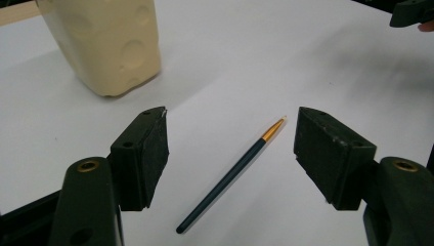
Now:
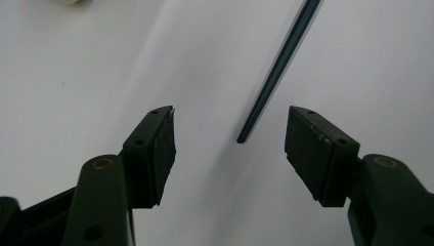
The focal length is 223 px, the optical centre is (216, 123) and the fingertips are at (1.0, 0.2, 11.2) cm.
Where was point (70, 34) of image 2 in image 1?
[87, 111]
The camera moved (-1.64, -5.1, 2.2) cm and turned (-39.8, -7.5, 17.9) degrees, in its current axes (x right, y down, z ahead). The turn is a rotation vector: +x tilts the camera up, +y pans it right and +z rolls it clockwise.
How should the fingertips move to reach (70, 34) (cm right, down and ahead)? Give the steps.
Match in image 1: (87, 111)
Lens distortion: small
With the camera's turn undone = (87, 111) rotated by (39.8, 7.5, -17.9) degrees = (73, -19)
Parallax in y = -19 - 34 = -53 px
Pixels from centre = -19 - 123 = -142 px
Depth = (focal length * move down - pixels from centre * move ahead) / parallax = (223 * (-5.1) - (-142) * 2.2) / (-53) = (-1137.3 - (-312.4)) / (-53) = -824.9 / (-53) = 15.6 cm
Right of the camera: about -10.4 cm
Down from the camera: about -6.3 cm
Offset = (right, down, depth) - fingertips = (-10.4, -6.3, 15.6) - (1.0, 0.2, 11.2) = (-11.4, -6.5, 4.4) cm
Is that point where the fingertips would close? no
